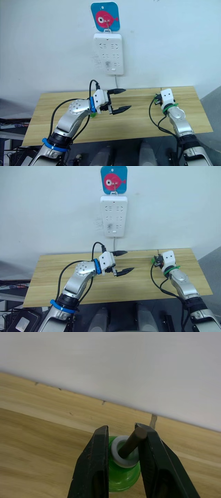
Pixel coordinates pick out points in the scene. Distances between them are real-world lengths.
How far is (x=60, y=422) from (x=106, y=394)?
3.49 inches

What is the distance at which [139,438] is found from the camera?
7.1 cm

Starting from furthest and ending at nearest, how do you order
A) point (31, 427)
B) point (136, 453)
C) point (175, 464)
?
1. point (31, 427)
2. point (136, 453)
3. point (175, 464)

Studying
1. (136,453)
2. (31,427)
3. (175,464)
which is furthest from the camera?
(31,427)

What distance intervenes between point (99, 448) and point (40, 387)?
19.6 cm

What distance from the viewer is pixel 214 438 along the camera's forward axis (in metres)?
0.22

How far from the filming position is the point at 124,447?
0.263 ft

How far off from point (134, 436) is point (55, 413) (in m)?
0.15

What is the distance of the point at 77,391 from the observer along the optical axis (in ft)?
0.76

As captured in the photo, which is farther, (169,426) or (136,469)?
(169,426)

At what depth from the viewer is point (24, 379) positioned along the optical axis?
0.727 feet

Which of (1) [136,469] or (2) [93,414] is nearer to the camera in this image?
(1) [136,469]

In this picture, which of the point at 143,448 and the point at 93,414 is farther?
the point at 93,414

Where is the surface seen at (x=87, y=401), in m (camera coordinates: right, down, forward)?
(-0.038, -0.024, 0.217)

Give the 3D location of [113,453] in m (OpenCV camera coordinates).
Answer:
(0.001, 0.023, 0.083)

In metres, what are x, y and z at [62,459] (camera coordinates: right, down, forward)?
(-0.058, 0.051, 0.158)

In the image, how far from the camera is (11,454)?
15.2 cm

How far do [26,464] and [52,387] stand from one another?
126 mm

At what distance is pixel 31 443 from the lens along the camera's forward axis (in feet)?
0.53

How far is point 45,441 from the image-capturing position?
0.547ft

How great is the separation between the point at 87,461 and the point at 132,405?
17.8cm

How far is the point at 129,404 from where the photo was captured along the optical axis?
230mm
